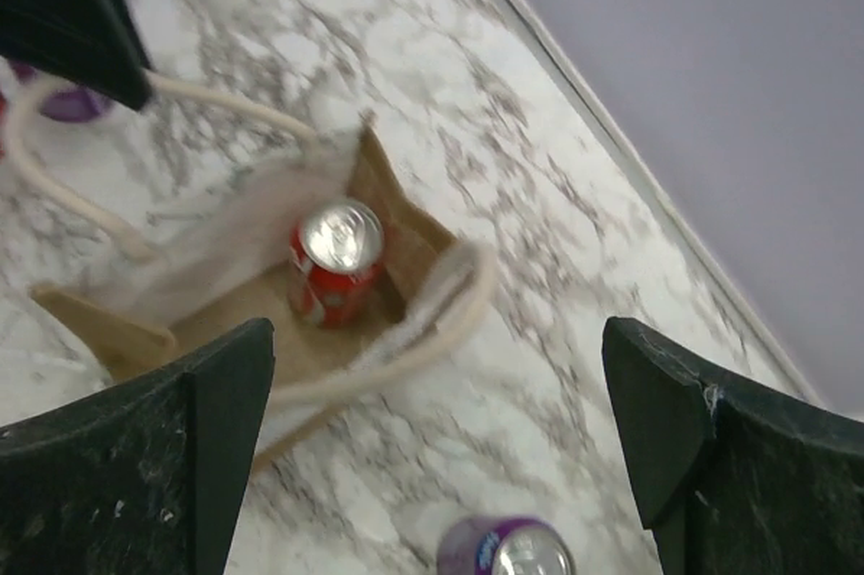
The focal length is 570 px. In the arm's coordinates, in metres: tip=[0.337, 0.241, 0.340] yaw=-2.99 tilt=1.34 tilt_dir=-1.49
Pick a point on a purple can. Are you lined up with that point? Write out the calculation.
Purple can: pixel (493, 558)
Going straight down, the gripper lands at: (324, 459)
Gap right in the image ≈ 0.093 m
Gap up in the image ≈ -0.065 m
Image right, in the arm's axes = (cos(yaw), sin(yaw)) = (cos(-2.99), sin(-2.99)) = (-0.989, -0.151)
Image up, in the arm's axes = (-sin(yaw), cos(yaw)) = (0.151, -0.989)
Move = gap right × image right + gap up × image up = 0.093 × (-0.989, -0.151) + (-0.065) × (0.151, -0.989) = (-0.102, 0.050) m
New position = tip + move = (0.337, 0.241) + (-0.102, 0.050) = (0.235, 0.291) m
Length of the move = √((-0.102)² + 0.050²) = 0.114 m
Lined up (within 0.02 m)? 0.114 ≥ 0.02, so no
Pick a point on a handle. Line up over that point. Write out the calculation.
Handle: pixel (44, 87)
Going straight down, the gripper lands at: (324, 459)
Gap right in the image ≈ -0.179 m
Gap up in the image ≈ 0.166 m
Image right, in the arm's axes = (cos(yaw), sin(yaw)) = (cos(-2.99), sin(-2.99)) = (-0.989, -0.151)
Image up, in the arm's axes = (-sin(yaw), cos(yaw)) = (0.151, -0.989)
Move = gap right × image right + gap up × image up = -0.179 × (-0.989, -0.151) + 0.166 × (0.151, -0.989) = (0.202, -0.137) m
New position = tip + move = (0.337, 0.241) + (0.202, -0.137) = (0.539, 0.104) m
Length of the move = √(0.202² + (-0.137)²) = 0.244 m
Lined up already (within 0.02 m)? 0.244 ≥ 0.02, so no
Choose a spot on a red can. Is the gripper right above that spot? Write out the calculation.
Red can: pixel (338, 243)
Going straight down, the gripper lands at: (324, 459)
Gap right in the image ≈ -0.013 m (measured in the arm's xy plane; from this camera angle, the point appears right of the landing spot)
Gap up in the image ≈ 0.122 m
Image right, in the arm's axes = (cos(yaw), sin(yaw)) = (cos(-2.99), sin(-2.99)) = (-0.989, -0.151)
Image up, in the arm's axes = (-sin(yaw), cos(yaw)) = (0.151, -0.989)
Move = gap right × image right + gap up × image up = -0.013 × (-0.989, -0.151) + 0.122 × (0.151, -0.989) = (0.031, -0.119) m
New position = tip + move = (0.337, 0.241) + (0.031, -0.119) = (0.368, 0.122) m
Length of the move = √(0.031² + (-0.119)²) = 0.123 m
Lined up (within 0.02 m)? 0.123 ≥ 0.02, so no
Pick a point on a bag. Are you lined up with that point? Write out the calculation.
Bag: pixel (207, 269)
Going straight down, the gripper lands at: (324, 459)
Gap right in the image ≈ -0.097 m
Gap up in the image ≈ 0.115 m
Image right, in the arm's axes = (cos(yaw), sin(yaw)) = (cos(-2.99), sin(-2.99)) = (-0.989, -0.151)
Image up, in the arm's axes = (-sin(yaw), cos(yaw)) = (0.151, -0.989)
Move = gap right × image right + gap up × image up = -0.097 × (-0.989, -0.151) + 0.115 × (0.151, -0.989) = (0.113, -0.099) m
New position = tip + move = (0.337, 0.241) + (0.113, -0.099) = (0.450, 0.142) m
Length of the move = √(0.113² + (-0.099)²) = 0.150 m
Lined up (within 0.02 m)? 0.150 ≥ 0.02, so no
